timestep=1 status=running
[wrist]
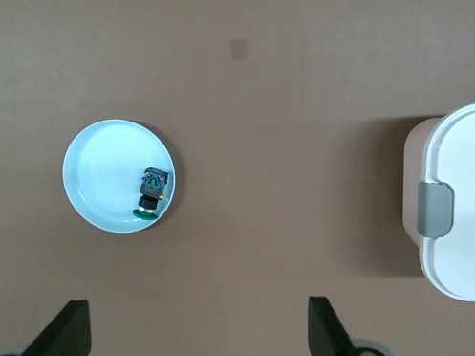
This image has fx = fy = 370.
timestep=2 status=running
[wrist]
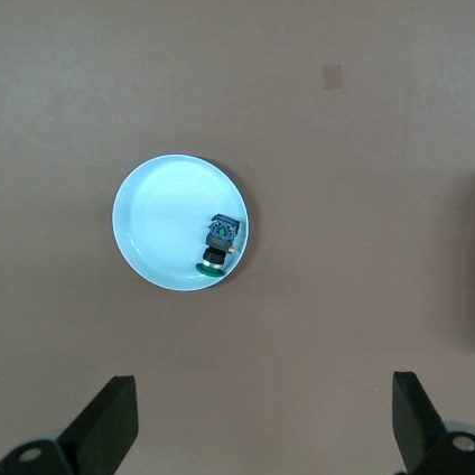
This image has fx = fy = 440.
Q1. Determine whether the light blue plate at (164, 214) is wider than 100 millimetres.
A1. yes

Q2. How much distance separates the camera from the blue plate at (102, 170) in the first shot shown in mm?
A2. 608 millimetres

